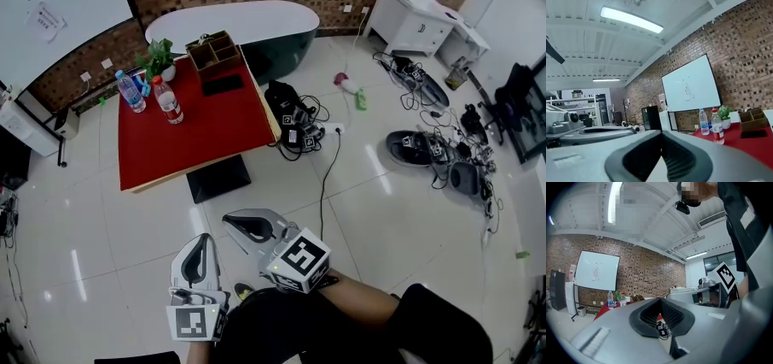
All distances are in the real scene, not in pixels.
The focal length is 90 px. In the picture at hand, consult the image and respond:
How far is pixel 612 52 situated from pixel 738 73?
310.0 centimetres

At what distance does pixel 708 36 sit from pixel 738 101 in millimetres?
1421

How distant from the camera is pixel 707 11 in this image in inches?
57.78

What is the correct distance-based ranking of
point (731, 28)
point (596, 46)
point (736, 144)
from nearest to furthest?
point (736, 144)
point (731, 28)
point (596, 46)

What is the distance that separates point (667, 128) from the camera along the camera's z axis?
2.209 m

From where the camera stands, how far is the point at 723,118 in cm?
64.0

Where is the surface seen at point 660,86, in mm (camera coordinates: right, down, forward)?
(37, -139, 2798)

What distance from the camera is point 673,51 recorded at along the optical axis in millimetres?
2316

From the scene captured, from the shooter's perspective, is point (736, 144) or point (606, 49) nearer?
point (736, 144)

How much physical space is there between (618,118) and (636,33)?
5770 mm

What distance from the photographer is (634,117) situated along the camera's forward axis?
395.5 cm

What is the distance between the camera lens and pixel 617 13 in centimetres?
105.7

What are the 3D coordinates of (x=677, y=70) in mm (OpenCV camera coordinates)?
(384, -441, 1872)

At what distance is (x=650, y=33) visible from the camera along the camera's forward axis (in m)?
2.197

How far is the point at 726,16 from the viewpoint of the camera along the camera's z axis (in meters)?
1.148

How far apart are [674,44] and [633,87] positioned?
299.3 centimetres

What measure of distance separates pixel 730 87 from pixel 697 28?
1497 mm

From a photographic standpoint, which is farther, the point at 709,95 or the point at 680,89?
the point at 680,89

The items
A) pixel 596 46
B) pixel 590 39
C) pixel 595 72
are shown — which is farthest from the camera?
pixel 595 72

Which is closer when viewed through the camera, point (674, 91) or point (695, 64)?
point (695, 64)

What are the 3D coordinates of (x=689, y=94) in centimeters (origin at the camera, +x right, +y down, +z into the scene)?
(59.5, 7.8, 167.0)

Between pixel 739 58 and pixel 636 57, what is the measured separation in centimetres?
325.9

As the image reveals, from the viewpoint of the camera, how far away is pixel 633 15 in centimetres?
117.8
